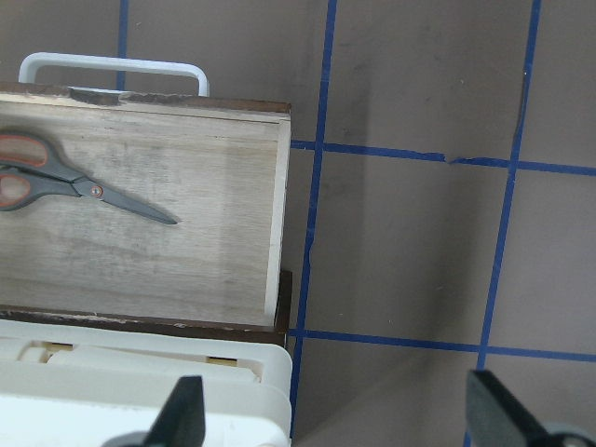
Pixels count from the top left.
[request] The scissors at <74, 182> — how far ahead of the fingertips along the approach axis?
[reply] To be level with the scissors at <74, 182>, the gripper must still advance 9.9 inches.
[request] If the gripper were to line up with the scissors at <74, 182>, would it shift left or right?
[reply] To grasp the scissors at <74, 182>, the jaws have to slide left.
